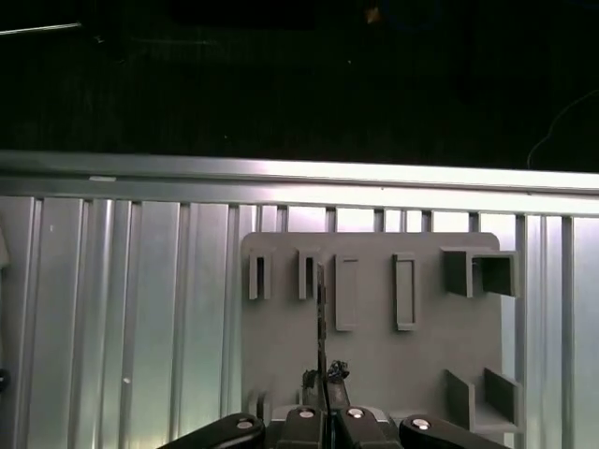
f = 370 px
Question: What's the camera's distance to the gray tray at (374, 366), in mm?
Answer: Depth: 291mm.

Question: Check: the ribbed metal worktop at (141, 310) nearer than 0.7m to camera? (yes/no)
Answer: yes

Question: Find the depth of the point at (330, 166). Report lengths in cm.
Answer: I'd say 30cm.

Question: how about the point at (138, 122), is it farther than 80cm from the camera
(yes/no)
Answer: yes

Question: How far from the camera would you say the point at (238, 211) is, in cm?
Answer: Estimated at 30cm.

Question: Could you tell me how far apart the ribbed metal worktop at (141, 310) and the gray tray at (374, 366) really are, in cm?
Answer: Somewhere around 19cm.

